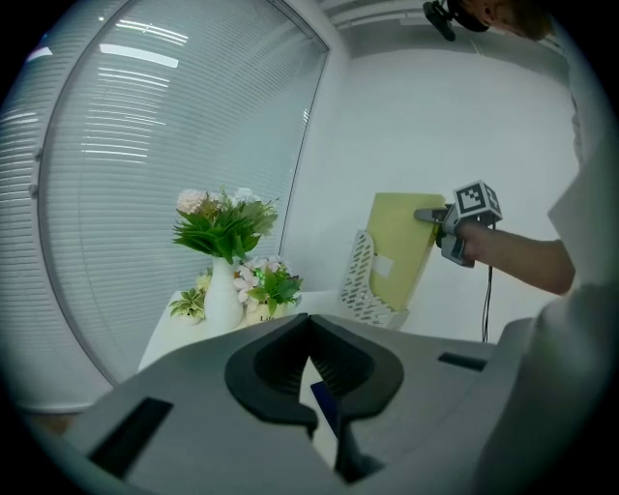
Where in the image can you see any holder?
Answer: (360, 281)
Find the folder and give the pixel.
Answer: (400, 246)
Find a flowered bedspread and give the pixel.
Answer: not in view
